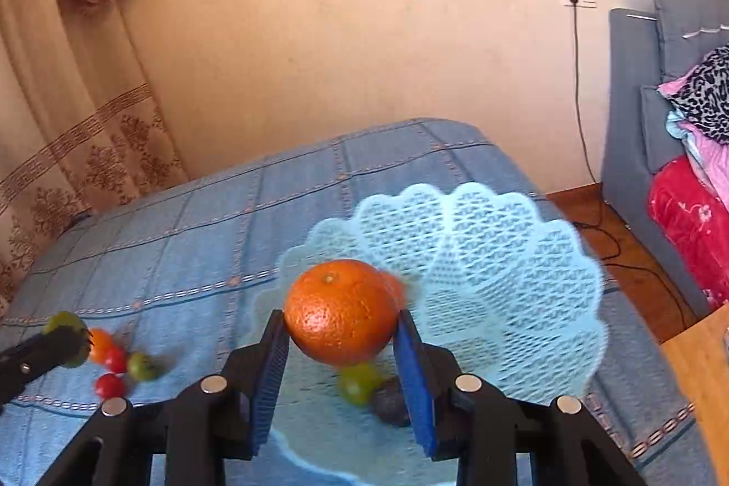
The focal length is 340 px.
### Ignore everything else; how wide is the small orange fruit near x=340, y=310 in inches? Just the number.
1.5

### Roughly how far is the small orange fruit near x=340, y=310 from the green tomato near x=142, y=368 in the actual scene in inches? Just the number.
9.1

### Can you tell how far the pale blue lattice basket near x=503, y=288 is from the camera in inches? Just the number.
8.7

